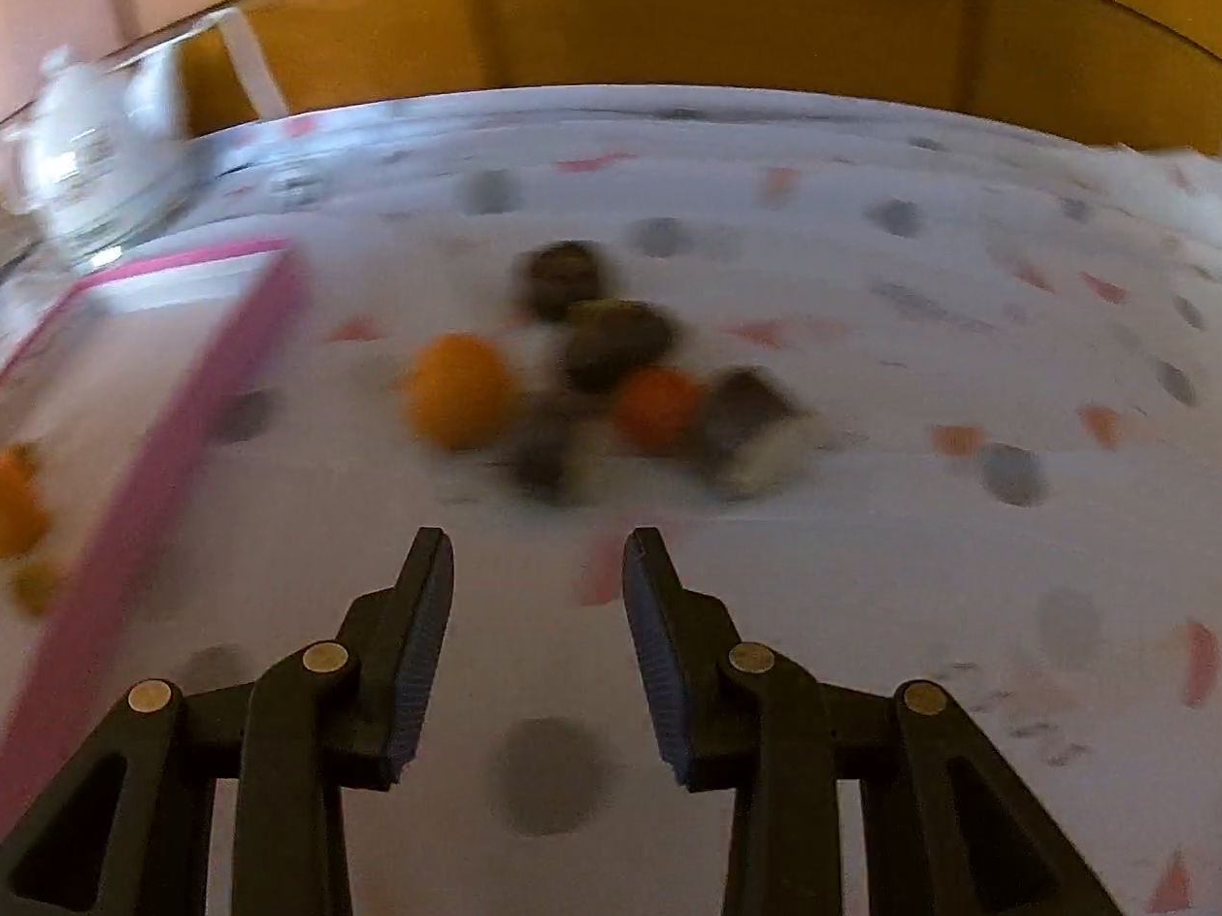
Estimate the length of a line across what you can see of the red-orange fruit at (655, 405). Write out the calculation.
Actual size ≈ 3.1 cm
Endpoints: (634, 448), (675, 366)
Size in the image = √((675 - 634)² + (448 - 366)²) = 92 px
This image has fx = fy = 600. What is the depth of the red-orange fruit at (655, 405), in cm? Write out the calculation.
Depth = focal length · actual size / size in the image = 600 · 3.1 / 92 = 20.2 cm
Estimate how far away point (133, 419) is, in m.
0.239
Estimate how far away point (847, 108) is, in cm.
36.9
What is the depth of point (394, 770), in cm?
6.3
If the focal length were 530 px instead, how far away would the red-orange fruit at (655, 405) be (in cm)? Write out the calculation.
Depth = focal length · actual size / size in the image = 530 · 3.1 / 92 = 17.9 cm
